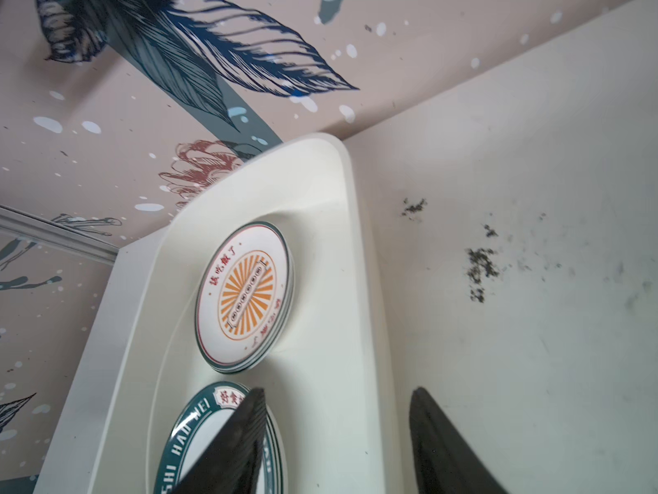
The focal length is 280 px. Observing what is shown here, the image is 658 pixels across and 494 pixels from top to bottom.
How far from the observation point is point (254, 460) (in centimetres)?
8.5

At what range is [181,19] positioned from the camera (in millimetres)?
305

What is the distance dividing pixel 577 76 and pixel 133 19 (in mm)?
460

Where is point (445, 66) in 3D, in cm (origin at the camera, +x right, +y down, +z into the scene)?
(14.1, -20.3, 32.6)

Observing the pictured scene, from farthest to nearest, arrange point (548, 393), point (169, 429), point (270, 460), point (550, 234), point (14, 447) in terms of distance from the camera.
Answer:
1. point (14, 447)
2. point (169, 429)
3. point (270, 460)
4. point (550, 234)
5. point (548, 393)

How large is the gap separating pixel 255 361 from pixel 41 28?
427 mm

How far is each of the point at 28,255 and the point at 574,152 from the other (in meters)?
0.998

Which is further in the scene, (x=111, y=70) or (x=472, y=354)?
(x=111, y=70)

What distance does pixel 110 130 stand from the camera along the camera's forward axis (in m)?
0.439

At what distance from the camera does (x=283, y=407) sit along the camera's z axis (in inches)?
11.92

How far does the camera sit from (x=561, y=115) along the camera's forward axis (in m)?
0.248

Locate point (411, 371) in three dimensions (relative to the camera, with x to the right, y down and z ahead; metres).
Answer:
(0.074, 0.103, 0.244)

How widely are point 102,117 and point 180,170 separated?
0.404 ft

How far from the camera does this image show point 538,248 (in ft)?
0.731

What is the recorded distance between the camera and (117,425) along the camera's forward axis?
0.323 meters

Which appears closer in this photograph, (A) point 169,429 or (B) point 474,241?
(B) point 474,241

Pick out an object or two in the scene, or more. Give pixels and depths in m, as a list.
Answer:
- green lettered-rim plate [196, 436]: 0.333 m
- orange sunburst plate [245, 295]: 0.370 m

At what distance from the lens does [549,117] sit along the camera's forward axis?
25.3cm
